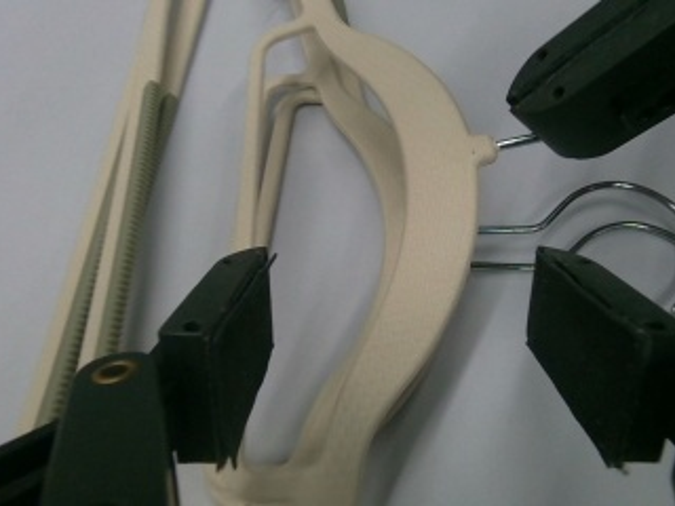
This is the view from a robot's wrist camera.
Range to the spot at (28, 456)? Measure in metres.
0.062 m
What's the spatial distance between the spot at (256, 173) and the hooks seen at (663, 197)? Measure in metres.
0.143 m
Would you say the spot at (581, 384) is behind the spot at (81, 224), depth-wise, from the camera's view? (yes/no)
no
